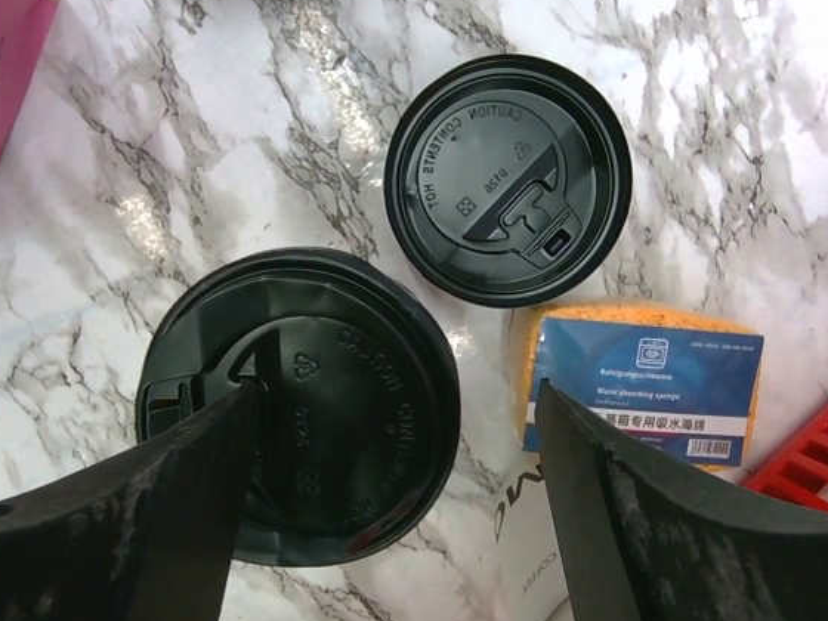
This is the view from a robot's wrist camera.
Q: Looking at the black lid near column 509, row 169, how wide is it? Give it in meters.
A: 0.094 m.
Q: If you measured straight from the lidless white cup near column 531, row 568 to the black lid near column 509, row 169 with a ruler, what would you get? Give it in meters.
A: 0.151 m.
